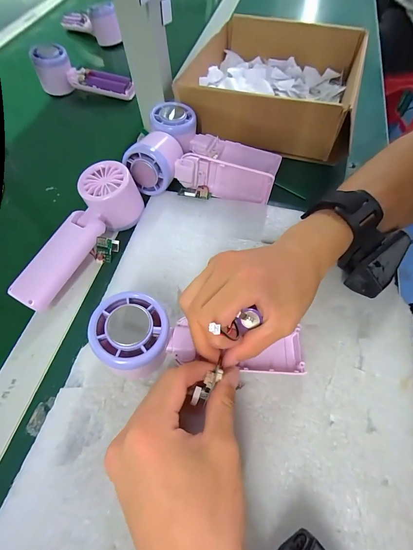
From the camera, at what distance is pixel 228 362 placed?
0.688ft

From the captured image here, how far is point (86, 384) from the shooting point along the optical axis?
0.773 feet

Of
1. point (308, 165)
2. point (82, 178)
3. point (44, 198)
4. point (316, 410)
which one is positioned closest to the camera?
point (316, 410)

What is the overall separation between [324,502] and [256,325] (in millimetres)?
126

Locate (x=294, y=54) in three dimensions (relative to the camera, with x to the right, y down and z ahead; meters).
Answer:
(0.141, -0.352, 0.455)

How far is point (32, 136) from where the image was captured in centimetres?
55.0

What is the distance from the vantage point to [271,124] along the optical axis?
345mm

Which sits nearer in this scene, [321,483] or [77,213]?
[321,483]

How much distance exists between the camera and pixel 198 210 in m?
0.323

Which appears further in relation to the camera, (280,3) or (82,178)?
(280,3)

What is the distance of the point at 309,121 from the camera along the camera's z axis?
0.328 meters

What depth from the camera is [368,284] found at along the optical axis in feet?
0.806

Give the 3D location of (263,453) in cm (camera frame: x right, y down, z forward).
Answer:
(4.2, 13.1, 20.9)

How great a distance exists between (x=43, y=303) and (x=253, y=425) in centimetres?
21.3

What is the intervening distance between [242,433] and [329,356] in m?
0.096

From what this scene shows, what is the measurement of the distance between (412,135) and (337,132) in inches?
2.88

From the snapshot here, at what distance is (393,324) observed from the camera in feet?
0.826

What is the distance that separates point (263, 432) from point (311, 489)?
0.149 feet

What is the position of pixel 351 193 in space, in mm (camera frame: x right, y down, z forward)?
(126, -71, 248)

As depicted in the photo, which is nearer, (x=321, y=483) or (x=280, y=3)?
(x=321, y=483)

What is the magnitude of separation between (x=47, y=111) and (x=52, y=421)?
0.534m

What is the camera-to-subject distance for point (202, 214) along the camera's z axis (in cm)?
32.1

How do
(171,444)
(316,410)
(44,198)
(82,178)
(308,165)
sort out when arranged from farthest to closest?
1. (44,198)
2. (308,165)
3. (82,178)
4. (316,410)
5. (171,444)
